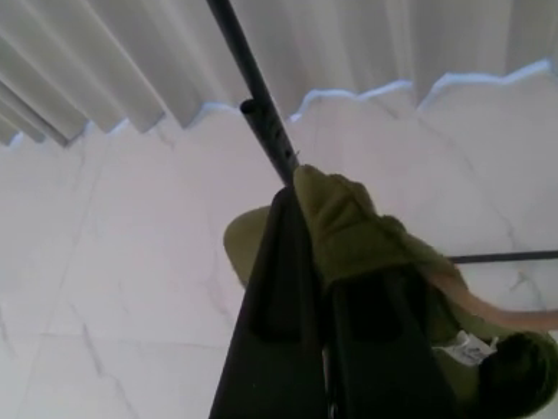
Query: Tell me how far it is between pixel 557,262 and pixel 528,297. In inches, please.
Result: They're about 4.3in apart.
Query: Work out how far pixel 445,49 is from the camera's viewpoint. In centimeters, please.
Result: About 131.8cm.
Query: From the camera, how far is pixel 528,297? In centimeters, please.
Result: 109.1cm or so.
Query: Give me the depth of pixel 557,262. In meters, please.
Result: I'd estimate 1.104m.
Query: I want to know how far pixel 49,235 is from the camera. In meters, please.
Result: Close to 1.604m.
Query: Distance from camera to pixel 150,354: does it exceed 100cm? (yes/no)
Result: yes
